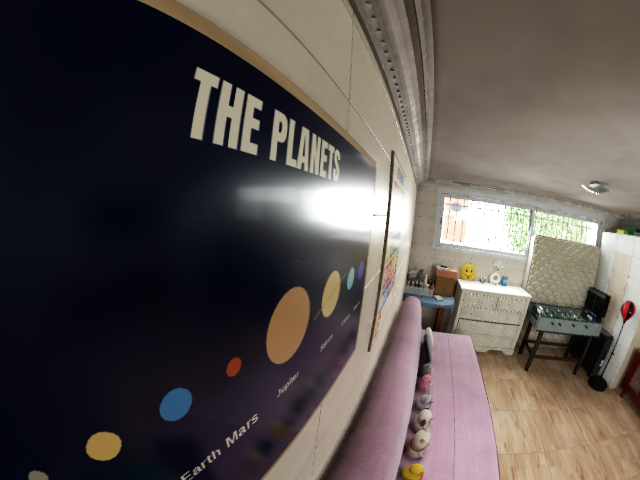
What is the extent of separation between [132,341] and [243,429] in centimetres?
16.6

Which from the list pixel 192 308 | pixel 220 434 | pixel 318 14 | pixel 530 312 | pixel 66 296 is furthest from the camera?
pixel 530 312

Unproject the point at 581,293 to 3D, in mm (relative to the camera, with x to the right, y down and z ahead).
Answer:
(4096, 838, 2155)

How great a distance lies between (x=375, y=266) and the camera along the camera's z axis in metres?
0.768

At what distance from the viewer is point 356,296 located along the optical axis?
52.4 centimetres

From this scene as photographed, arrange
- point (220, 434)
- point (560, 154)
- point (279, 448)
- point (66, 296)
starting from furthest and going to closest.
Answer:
1. point (560, 154)
2. point (279, 448)
3. point (220, 434)
4. point (66, 296)

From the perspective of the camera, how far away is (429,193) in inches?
131.30

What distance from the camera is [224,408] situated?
16.0cm

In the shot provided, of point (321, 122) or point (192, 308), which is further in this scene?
point (321, 122)

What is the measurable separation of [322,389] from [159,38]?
0.512 metres

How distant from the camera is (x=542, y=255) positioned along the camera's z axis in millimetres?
2490

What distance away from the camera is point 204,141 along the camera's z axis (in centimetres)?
12.4

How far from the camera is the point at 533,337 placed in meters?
2.555

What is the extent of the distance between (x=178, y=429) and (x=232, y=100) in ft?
0.755

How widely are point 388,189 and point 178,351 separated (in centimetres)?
82.5

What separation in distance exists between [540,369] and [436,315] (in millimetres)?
1889

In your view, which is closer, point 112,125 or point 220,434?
point 112,125

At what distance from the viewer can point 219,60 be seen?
116 millimetres

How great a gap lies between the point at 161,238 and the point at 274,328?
15.0 centimetres

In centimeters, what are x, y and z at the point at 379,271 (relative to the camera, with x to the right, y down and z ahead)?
(21.6, 11.5, 86.4)

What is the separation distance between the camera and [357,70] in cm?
39.3

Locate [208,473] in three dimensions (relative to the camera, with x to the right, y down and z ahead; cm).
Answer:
(-10.2, 21.4, 13.3)

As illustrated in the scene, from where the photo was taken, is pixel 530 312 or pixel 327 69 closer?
pixel 327 69
